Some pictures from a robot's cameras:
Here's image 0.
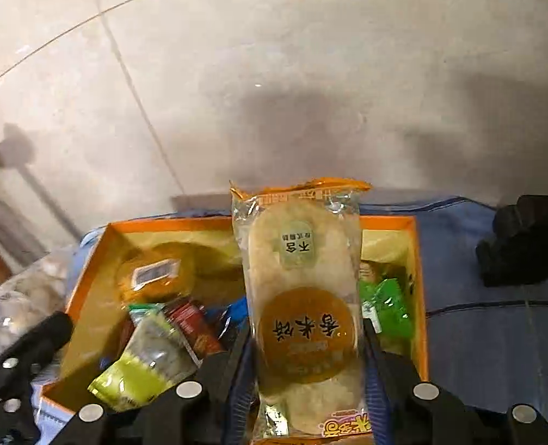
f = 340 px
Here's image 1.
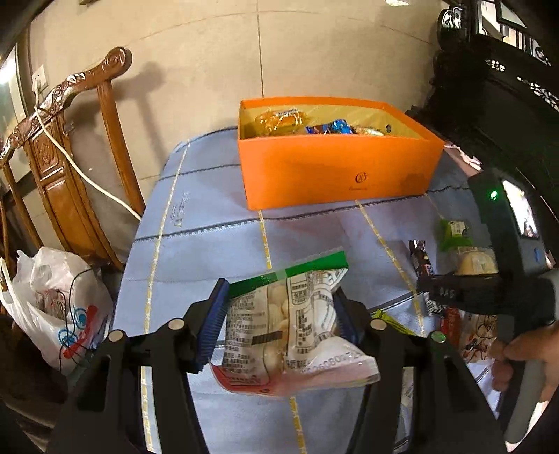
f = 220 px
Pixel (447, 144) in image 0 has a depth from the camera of 31 centimeters.
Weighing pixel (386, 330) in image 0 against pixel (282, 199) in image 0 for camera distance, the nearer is pixel (282, 199) in image 0.
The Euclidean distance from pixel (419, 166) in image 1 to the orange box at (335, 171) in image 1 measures 16 centimeters.
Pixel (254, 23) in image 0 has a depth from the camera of 25 centimeters.
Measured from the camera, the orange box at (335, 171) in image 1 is 28 centimeters away.
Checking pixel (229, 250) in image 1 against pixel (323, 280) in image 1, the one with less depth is pixel (323, 280) in image 1.
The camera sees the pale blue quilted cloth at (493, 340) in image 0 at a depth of 28 centimeters.
